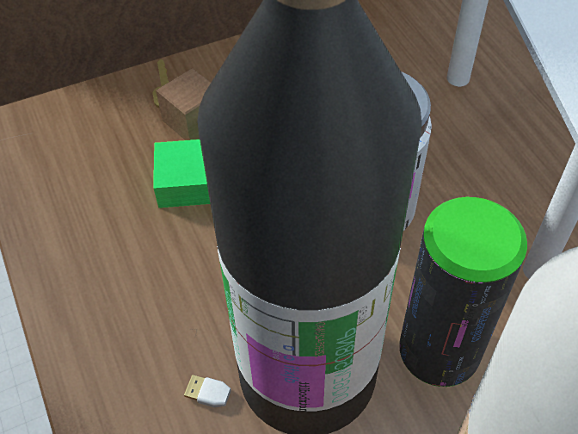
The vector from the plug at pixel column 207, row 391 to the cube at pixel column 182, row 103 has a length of 223 millimeters.
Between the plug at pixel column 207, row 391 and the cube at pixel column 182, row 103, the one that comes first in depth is the plug.
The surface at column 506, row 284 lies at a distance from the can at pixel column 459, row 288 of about 24 millimeters.
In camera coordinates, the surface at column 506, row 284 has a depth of 379 millimeters.
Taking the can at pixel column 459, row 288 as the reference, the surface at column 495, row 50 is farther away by 283 millimeters.
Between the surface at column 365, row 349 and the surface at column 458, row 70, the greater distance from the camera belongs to the surface at column 458, row 70.
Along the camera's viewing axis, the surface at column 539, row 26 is 461 millimeters out.
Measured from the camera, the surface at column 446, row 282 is 380 millimeters away.
